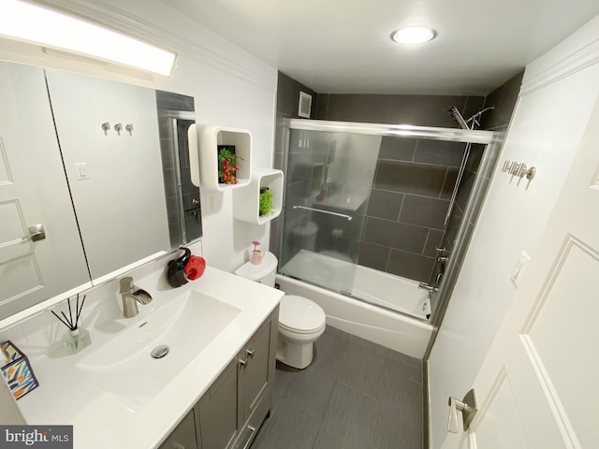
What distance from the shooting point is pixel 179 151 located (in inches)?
45.2

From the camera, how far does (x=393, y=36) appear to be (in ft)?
3.33

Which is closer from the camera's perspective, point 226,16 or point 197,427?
point 197,427

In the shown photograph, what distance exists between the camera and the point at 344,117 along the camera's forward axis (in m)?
2.36

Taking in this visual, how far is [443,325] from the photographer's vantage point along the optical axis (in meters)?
1.64

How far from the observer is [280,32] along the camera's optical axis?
1.08m

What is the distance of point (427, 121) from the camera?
2.11m

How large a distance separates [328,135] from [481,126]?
117 cm

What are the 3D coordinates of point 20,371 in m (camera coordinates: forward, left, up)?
(0.70, 0.83, -0.44)

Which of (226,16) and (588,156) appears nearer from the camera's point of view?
(588,156)

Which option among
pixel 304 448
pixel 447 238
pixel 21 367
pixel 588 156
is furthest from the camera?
pixel 447 238

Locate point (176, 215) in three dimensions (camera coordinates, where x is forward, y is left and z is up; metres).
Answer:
(1.21, 0.63, 0.05)

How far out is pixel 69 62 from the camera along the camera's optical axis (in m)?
0.76

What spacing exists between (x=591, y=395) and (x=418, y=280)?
7.54ft

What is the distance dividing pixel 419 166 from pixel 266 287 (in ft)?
5.98

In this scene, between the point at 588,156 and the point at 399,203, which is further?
the point at 399,203

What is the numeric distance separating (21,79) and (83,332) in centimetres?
84

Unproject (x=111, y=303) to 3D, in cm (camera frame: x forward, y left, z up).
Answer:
(102, 81, -34)

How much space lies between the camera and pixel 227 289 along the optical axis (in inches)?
48.7

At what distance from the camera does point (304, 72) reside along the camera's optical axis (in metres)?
1.69

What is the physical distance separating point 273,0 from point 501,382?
53.3 inches

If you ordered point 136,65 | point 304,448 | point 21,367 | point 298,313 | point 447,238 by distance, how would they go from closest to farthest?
1. point 21,367
2. point 136,65
3. point 304,448
4. point 298,313
5. point 447,238

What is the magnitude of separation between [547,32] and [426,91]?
1128mm
